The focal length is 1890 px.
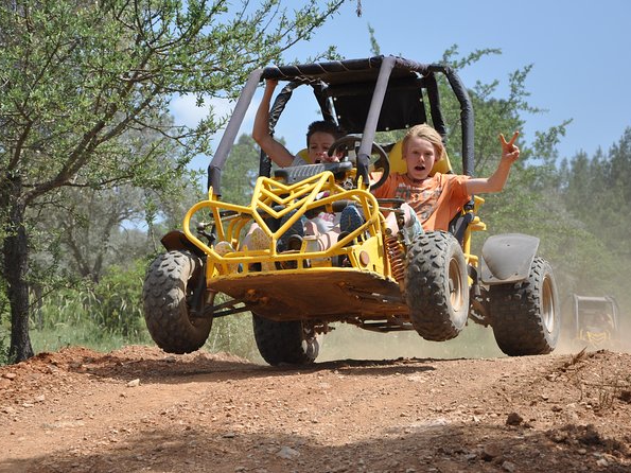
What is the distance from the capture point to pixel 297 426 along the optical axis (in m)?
10.5

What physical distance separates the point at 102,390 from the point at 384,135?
24.0 meters

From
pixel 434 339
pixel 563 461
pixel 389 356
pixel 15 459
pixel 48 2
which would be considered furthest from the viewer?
pixel 389 356

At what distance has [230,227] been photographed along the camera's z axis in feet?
46.6

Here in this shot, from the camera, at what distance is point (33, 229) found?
61.0 feet

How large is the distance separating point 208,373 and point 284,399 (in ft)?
10.7

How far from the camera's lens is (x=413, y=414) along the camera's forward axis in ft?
35.0

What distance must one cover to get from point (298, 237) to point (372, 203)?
0.58 m

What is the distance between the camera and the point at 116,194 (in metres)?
45.9

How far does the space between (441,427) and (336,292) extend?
3902 millimetres

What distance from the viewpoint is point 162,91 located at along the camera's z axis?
17873mm

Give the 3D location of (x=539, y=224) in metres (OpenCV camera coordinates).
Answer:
(5.49, -0.30, 46.51)

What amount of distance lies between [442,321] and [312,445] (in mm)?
3636

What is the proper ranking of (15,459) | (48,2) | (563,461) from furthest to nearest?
(48,2) > (15,459) > (563,461)

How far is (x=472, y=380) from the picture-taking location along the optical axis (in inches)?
490

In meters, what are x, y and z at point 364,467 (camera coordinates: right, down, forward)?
(0.22, 1.05, 8.58)

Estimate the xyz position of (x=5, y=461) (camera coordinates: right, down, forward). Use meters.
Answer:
(-1.59, 1.16, 9.73)

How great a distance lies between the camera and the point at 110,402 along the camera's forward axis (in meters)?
12.4

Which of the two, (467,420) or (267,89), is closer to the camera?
(467,420)

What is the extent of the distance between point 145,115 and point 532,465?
1086cm

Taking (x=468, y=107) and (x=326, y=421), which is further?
(x=468, y=107)

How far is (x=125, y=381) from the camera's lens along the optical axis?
46.5 feet

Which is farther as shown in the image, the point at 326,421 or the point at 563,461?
the point at 326,421
